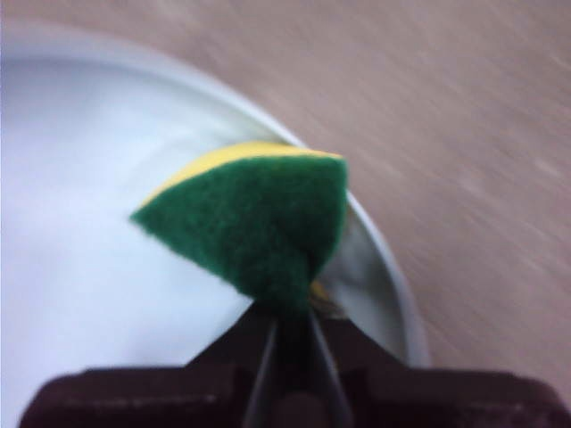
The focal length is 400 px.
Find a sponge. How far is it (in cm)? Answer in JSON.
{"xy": [254, 209], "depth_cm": 9.9}
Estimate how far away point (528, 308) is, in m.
0.33
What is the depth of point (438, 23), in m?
0.44
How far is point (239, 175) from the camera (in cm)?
9.9
